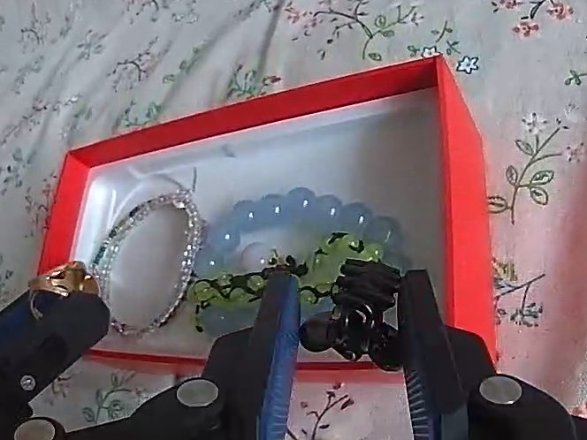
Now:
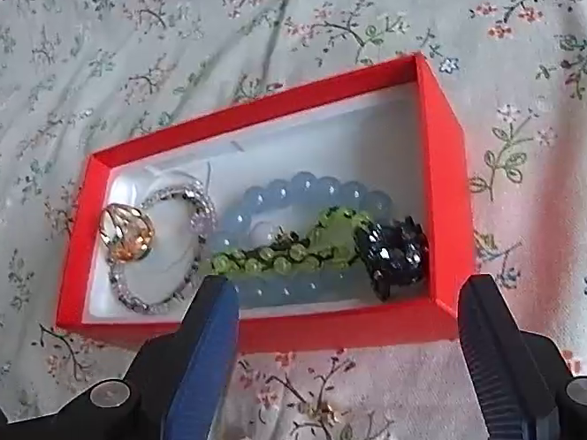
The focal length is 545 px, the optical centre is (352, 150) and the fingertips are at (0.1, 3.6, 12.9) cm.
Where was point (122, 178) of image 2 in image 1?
[101, 180]
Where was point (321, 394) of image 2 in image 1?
[315, 432]
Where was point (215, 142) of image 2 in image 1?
[203, 146]
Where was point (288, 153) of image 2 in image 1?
[285, 163]
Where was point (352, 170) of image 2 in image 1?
[357, 189]
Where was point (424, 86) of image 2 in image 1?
[444, 92]
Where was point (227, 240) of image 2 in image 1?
[213, 261]
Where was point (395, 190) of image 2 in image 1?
[406, 216]
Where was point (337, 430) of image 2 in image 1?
out of view
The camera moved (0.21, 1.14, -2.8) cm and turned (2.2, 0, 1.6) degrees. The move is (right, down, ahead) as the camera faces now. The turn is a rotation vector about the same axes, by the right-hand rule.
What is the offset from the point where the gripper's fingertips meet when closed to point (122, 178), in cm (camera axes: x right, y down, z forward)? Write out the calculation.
In image 1: (101, 180)
Lens distortion: noticeable, but triangulation still works here
With the camera's turn undone = (101, 180) rotated by (-2.2, 0, -1.6) degrees = (101, 208)
Disparity in y = 208 - 178 = 30 px
Pixels from centre = 208 - 150 = 58 px
Depth = (focal length * move down - pixels from centre * move ahead) / disparity = (545 * 1.14 - 58 * (-2.8)) / 30 = (621.3 - (-162.4)) / 30 = 783.7 / 30 = 26.1 cm
Right of the camera ≈ -11.7 cm
Down from the camera ≈ 1.4 cm
Offset = (right, down, depth) - fingertips = (-11.7, 1.4, 26.1) - (0.1, 3.6, 12.9) = (-11.8, -2.2, 13.2) cm
If I closed now, would that point be between the fingertips? no
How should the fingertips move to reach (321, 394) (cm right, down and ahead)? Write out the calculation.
In image 1: (315, 432)
Lens distortion: too large to triangulate
Depth ≈ 20.1 cm
Right of the camera ≈ -1.2 cm
Down from the camera ≈ 9.7 cm
Offset = (right, down, depth) - fingertips = (-1.2, 9.7, 20.1) - (0.1, 3.6, 12.9) = (-1.3, 6.1, 7.2) cm
If I closed now, would that point be between the fingertips? no
